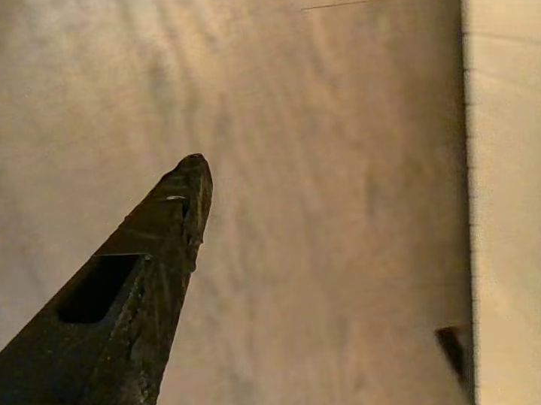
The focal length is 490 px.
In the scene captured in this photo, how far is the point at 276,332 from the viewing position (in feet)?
1.61

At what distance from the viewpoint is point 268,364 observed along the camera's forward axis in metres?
0.50

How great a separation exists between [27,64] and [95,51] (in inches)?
1.95

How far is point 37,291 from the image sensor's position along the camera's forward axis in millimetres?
462

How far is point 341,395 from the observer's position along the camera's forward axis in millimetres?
523

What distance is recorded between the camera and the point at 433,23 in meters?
0.39

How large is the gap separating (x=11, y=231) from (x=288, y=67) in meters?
0.27

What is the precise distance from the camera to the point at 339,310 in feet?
1.59

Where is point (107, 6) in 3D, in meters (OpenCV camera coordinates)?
(-0.117, -0.144, 0.379)

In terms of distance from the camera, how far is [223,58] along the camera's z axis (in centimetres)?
39.4

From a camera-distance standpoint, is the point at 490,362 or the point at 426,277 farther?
the point at 426,277

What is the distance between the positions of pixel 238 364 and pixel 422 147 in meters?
0.28

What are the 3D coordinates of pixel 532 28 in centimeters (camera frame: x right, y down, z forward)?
(11.1, -7.5, 19.2)

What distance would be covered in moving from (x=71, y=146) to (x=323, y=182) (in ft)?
0.68

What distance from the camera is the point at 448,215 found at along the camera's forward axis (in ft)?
1.48

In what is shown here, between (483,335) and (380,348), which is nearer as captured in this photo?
(483,335)

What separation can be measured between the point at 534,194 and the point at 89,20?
33.3 cm

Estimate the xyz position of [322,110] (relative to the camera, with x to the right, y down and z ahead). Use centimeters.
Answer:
(4.5, -7.8, 41.1)

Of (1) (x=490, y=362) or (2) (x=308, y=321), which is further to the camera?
(2) (x=308, y=321)

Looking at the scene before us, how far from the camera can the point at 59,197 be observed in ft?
1.42

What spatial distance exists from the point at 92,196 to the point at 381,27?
277mm
